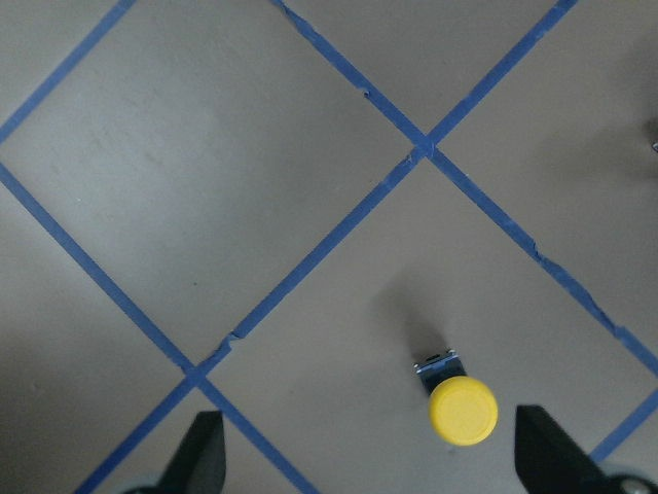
**How much distance lies between the spot at pixel (x=282, y=404) and the yellow cap seen at (x=463, y=411), point to point?**
about 14.1 cm

**What's the depth to the yellow cap seen at (x=463, y=411)?**
about 26.6 cm

**How far from the camera would you say the spot at pixel (x=406, y=421) is?**
about 34.2 cm

**Say the depth of the spot at pixel (x=462, y=238).**
about 34.1 cm

**Estimate the distance that separates the spot at pixel (x=406, y=421) and the spot at pixel (x=496, y=396).**
about 6.6 cm

**What's the depth of the spot at pixel (x=282, y=404) in this frame?**
about 35.0 cm

**depth from camera for the spot at pixel (x=621, y=329)**
about 33.1 cm

